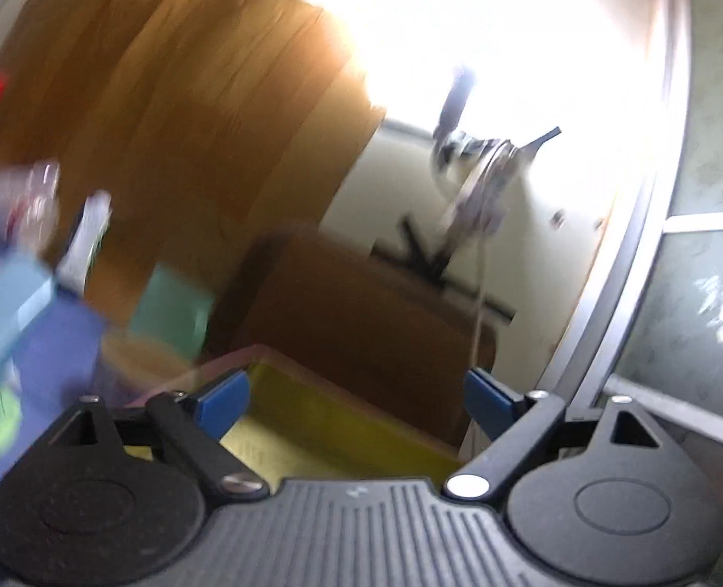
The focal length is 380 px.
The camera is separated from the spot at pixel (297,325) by 46.2 centimetres.
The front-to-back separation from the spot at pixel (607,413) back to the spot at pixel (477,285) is 41.3 centimetres.
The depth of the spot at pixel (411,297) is 49.2 centimetres.
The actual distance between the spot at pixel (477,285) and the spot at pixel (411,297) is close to 8.9 centimetres.
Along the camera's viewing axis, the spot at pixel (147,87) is 45.0 centimetres out.
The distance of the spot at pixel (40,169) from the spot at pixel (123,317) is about 29.8 centimetres.
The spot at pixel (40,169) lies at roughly 42.9 centimetres from the camera.
